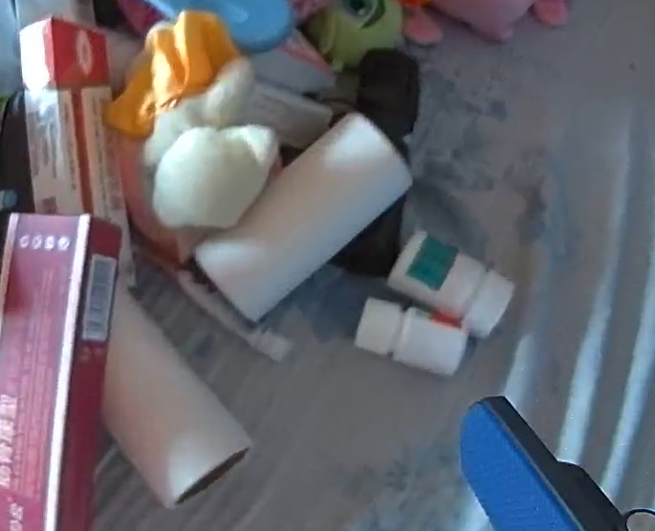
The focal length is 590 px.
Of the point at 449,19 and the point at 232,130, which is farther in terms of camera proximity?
the point at 449,19

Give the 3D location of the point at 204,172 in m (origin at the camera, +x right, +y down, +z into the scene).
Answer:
(-0.050, -0.038, 0.233)

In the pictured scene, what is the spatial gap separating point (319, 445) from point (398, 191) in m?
0.122

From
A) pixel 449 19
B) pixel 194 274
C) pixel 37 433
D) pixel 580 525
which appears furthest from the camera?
pixel 449 19

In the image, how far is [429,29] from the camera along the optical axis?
387 mm

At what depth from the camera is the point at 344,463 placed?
262 mm

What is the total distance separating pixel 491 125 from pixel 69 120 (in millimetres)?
259

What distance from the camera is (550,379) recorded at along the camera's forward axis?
29.2 centimetres

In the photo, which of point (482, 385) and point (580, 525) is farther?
point (482, 385)

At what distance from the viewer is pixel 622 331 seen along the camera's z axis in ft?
1.017

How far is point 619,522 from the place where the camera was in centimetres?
7.3

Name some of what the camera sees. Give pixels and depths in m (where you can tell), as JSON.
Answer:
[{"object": "long red box", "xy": [39, 389], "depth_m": 0.200}, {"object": "white paper roll", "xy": [173, 417]}]

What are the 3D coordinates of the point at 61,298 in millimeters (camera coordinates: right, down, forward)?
(-99, 14, 205)

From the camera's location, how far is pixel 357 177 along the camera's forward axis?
0.256m

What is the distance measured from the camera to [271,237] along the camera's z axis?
0.251m

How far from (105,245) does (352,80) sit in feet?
0.609

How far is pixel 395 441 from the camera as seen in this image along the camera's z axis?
26.9cm

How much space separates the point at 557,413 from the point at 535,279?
76 mm
